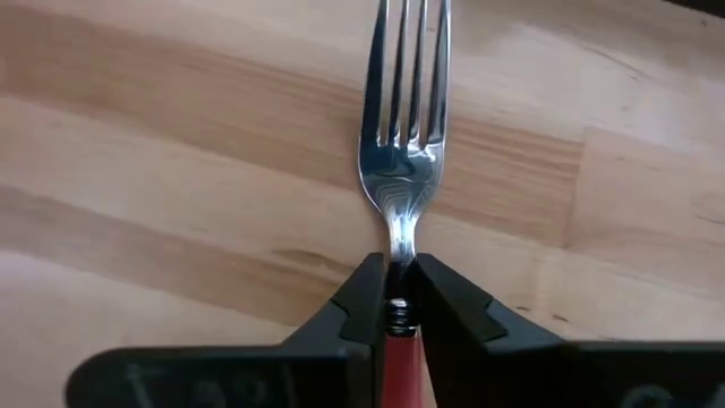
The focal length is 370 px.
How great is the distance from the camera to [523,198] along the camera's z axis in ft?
0.393

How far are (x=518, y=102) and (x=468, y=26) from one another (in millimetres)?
31

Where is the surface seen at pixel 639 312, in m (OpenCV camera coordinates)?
(0.088, 0.035, 0.118)

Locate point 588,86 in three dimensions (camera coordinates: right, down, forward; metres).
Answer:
(0.076, -0.041, 0.126)

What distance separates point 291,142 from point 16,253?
3.44 inches

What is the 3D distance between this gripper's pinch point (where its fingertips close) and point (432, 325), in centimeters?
2.8

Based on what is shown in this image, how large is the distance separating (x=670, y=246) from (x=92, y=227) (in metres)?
0.185

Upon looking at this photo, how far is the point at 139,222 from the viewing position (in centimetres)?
11.1

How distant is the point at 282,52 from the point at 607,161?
0.376 feet

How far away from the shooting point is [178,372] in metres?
0.035

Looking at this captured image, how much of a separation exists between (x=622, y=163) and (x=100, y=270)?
0.559ft

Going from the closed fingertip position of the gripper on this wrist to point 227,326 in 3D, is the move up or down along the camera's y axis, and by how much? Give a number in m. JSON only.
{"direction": "down", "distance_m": 0.018}

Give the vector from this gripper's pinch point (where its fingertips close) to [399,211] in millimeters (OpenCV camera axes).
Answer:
(-1, -17, 2)

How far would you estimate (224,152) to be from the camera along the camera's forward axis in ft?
0.378

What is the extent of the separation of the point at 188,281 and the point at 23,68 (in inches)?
3.33

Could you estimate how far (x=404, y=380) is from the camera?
103 millimetres

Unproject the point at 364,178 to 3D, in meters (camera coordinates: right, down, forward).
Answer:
(-0.002, -0.008, 0.114)

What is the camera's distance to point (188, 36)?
118 mm

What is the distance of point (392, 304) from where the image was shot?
0.099 meters

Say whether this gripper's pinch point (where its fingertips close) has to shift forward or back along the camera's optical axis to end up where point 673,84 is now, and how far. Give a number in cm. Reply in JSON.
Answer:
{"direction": "forward", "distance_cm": 1.9}

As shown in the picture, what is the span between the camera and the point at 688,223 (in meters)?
0.123

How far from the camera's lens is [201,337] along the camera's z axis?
109mm
